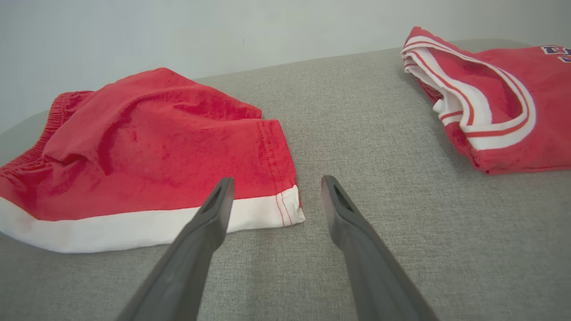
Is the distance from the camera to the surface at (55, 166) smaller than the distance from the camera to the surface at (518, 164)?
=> no
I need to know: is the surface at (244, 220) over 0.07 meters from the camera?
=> yes
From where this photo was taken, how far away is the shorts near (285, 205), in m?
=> In camera coordinates, the shorts near (285, 205) have a depth of 0.153 meters.
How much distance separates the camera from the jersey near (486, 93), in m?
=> The distance between the lens and the jersey near (486, 93) is 0.166 meters.
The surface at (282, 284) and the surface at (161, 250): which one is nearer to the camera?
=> Of the surface at (282, 284) and the surface at (161, 250), the shallower in depth is the surface at (282, 284).
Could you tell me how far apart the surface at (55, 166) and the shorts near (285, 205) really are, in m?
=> Measured in 3D, the distance from the surface at (55, 166) to the shorts near (285, 205) is 0.246 meters.
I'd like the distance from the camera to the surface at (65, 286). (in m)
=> The distance between the camera and the surface at (65, 286) comes out to 0.159 meters.
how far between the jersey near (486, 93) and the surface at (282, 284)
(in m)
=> distance from the jersey near (486, 93) to the surface at (282, 284) is roughly 0.212 meters
